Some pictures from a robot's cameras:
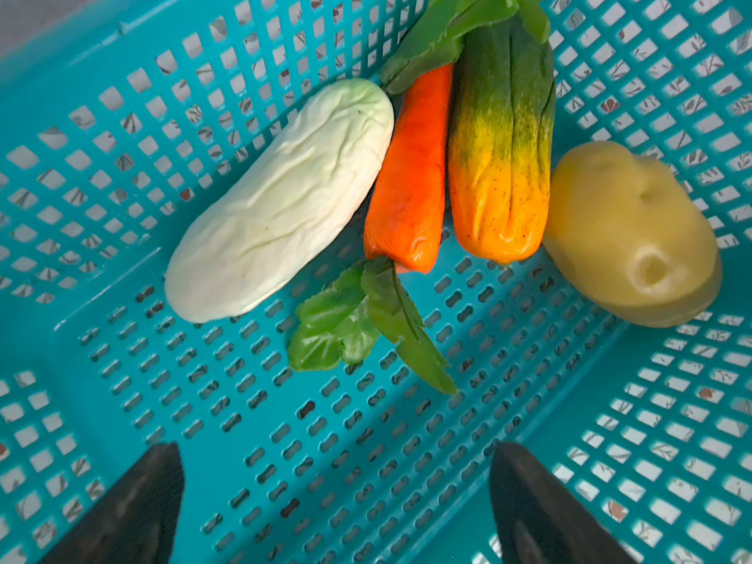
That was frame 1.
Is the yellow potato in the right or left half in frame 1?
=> Right.
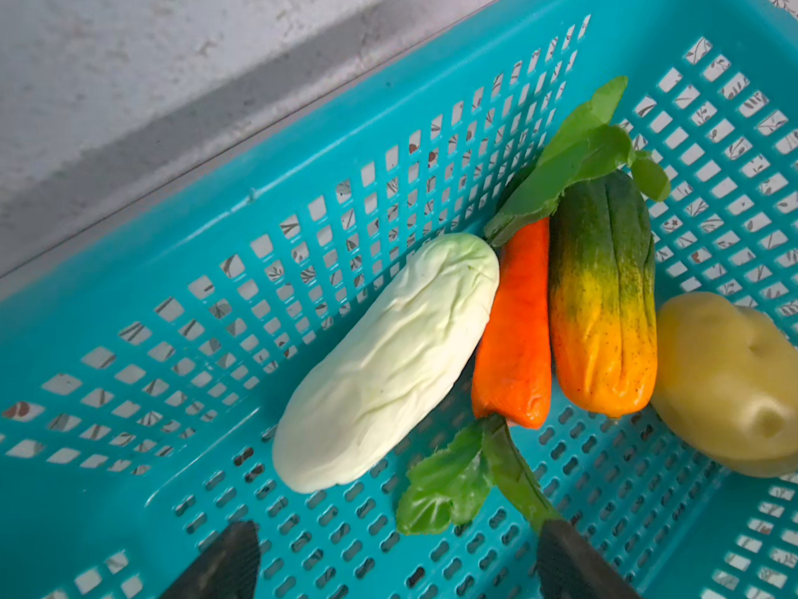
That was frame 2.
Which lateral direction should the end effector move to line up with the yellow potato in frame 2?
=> Right.
